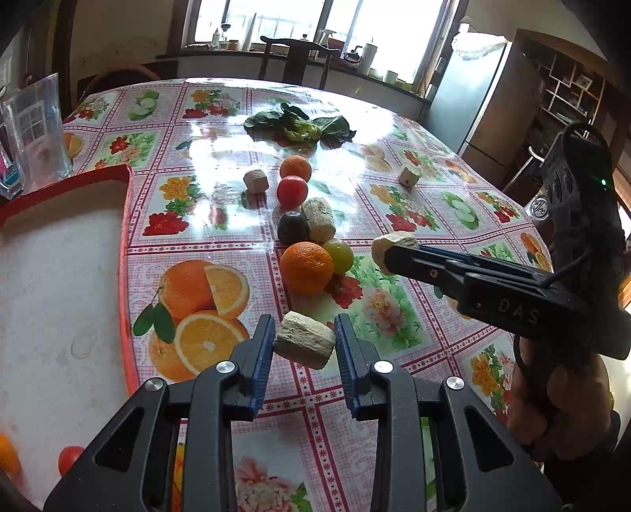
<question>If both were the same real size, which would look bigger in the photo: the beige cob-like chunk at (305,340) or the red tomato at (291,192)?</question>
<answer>the beige cob-like chunk</answer>
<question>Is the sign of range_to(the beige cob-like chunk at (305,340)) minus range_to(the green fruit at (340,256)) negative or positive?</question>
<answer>negative</answer>
